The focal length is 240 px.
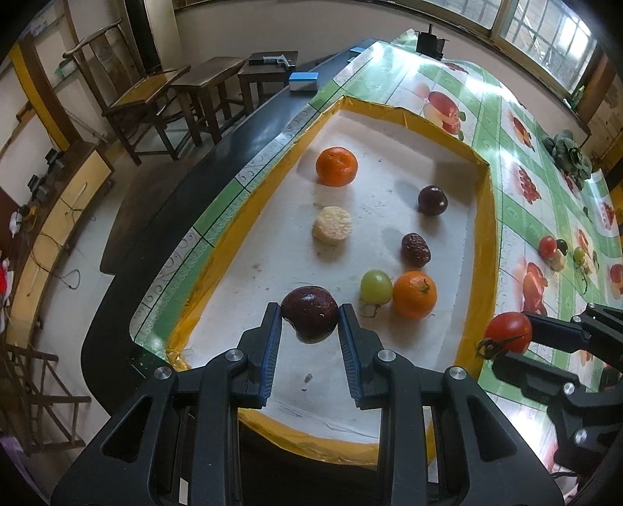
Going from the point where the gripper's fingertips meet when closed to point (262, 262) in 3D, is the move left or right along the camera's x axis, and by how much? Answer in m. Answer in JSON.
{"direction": "left", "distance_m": 0.036}

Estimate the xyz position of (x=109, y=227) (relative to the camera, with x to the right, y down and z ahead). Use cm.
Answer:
(-113.8, -15.5, 102.0)

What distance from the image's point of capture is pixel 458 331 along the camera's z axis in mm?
165

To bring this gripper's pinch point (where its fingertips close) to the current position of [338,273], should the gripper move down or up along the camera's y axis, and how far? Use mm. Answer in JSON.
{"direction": "up", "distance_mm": 19}

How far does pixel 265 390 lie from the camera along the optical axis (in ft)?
0.231

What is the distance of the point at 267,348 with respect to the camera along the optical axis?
86mm

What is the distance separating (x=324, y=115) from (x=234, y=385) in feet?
0.754

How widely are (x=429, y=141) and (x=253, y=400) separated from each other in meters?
0.280

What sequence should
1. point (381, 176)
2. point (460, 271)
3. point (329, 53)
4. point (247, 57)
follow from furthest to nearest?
1. point (247, 57)
2. point (329, 53)
3. point (381, 176)
4. point (460, 271)

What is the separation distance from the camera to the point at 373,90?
0.262 meters

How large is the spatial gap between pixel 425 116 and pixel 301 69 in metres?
1.284

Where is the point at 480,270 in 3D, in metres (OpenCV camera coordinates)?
(0.147, 0.014, 0.167)

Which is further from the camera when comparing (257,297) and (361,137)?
(361,137)

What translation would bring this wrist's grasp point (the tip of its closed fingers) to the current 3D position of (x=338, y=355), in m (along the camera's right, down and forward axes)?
(0.022, 0.039, 0.032)

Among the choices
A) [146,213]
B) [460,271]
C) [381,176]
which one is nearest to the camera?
[460,271]

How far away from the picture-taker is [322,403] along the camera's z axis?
0.148 meters

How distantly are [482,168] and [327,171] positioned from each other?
18.2cm

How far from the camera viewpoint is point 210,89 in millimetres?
872

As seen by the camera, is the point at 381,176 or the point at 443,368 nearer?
the point at 443,368

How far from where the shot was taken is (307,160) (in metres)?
0.222

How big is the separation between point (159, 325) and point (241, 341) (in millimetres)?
99

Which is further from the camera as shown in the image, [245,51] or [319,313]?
[245,51]

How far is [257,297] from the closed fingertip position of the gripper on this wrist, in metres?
0.058

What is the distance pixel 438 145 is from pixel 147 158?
163.1 centimetres

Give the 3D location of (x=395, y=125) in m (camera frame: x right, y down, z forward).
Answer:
(0.097, -0.144, 0.229)

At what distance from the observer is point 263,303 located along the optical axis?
173 millimetres

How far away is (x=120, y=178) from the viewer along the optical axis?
1.156 meters
